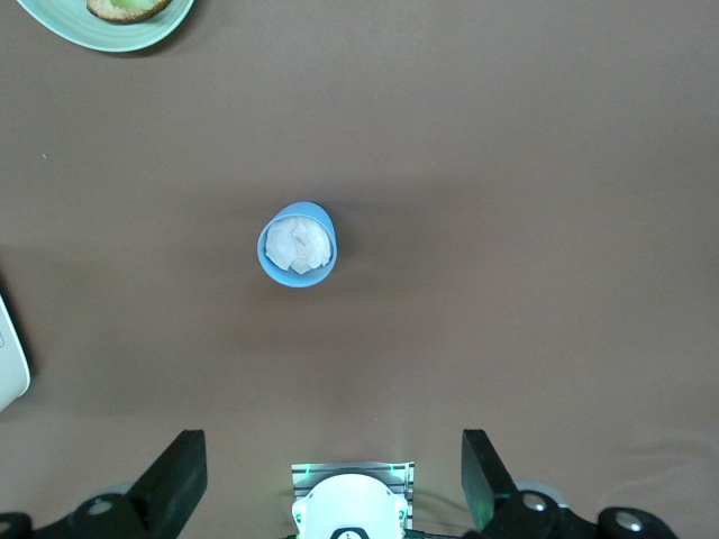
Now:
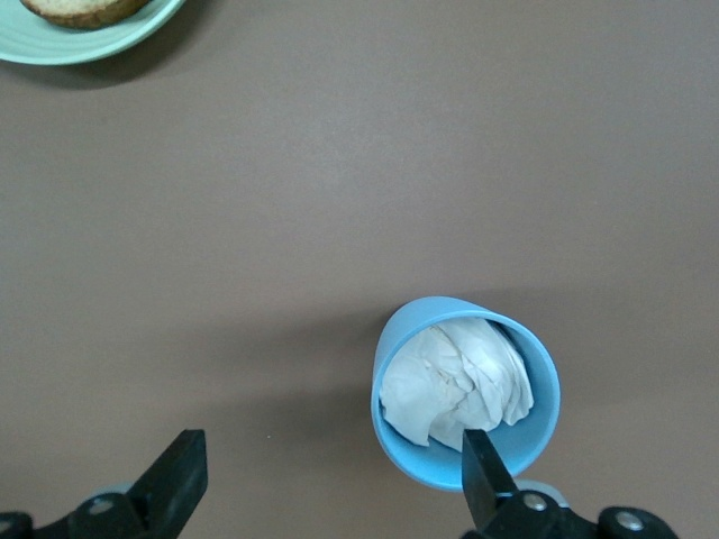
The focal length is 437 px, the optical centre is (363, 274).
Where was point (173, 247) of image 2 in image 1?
[173, 157]
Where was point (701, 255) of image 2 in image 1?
[462, 197]
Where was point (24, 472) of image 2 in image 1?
[91, 267]
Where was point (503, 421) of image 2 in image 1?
[321, 264]
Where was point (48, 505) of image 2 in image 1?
[104, 286]
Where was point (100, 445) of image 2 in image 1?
[131, 258]
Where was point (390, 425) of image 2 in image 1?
[269, 258]
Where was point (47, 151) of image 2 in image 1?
[100, 92]
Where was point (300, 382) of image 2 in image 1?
[240, 238]
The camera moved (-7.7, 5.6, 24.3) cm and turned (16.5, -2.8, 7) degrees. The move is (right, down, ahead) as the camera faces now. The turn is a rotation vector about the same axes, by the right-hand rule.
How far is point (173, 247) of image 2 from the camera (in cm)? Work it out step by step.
Match in image 1: (173, 157)
Lens distortion: small
With the camera's turn undone = (173, 157) rotated by (-16.5, 2.8, -7) degrees = (198, 308)
Disparity in y = 308 - 247 = 61 px
Pixels from centre = 308 - 274 = 34 px
Depth = (focal length * move down - pixels from centre * move ahead) / disparity = (437 * 5.6 - 34 * 24.3) / 61 = (2447.2 - 826.2) / 61 = 1621 / 61 = 26.6 cm
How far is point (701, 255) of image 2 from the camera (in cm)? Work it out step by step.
Match in image 1: (462, 197)
Lens distortion: small
With the camera's turn undone = (462, 197) rotated by (-16.5, 2.8, -7) degrees = (481, 311)
Disparity in x = 481 - 701 = -220 px
Pixels from centre = 481 - 363 = 118 px
Depth = (focal length * move right - pixels from centre * move ahead) / disparity = (437 * (-7.7) - 118 * 24.3) / (-220) = (-3364.9 - 2867.4) / (-220) = -6232.3 / (-220) = 28.3 cm
